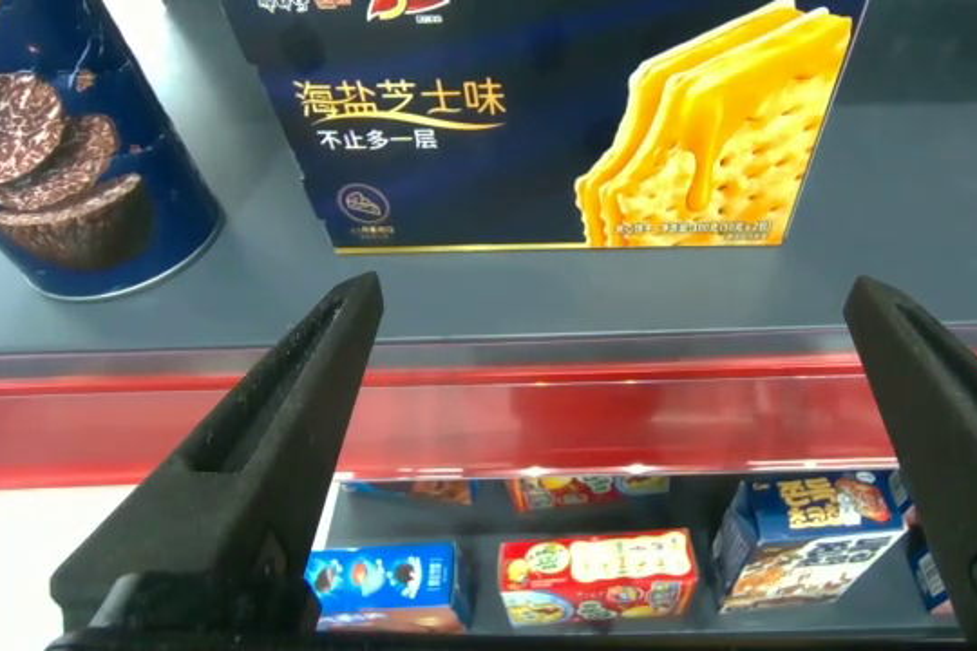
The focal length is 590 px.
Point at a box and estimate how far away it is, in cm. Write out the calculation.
Location: (583, 125)
Edge pixels: (283, 127), (824, 127)
Span in the image = 824 - 283 = 541 px
True span ≈ 15.6 cm
Depth = focal length · true span / span in the image = 590 · 15.6 / 541 = 17.0 cm
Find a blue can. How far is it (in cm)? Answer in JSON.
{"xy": [76, 163], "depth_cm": 16.7}
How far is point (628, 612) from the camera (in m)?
0.460
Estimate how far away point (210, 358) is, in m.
0.179
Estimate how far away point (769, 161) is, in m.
0.177
